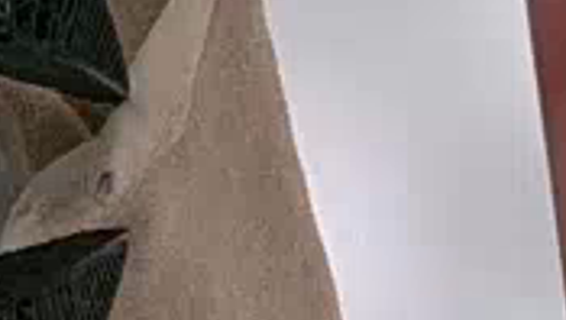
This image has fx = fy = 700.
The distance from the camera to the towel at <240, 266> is 32 centimeters.
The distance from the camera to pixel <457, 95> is 45 centimeters.
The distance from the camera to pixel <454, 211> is 46 centimeters.
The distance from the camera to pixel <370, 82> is 40 centimeters.
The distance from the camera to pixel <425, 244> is 44 centimeters.
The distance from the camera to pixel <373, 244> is 41 centimeters.
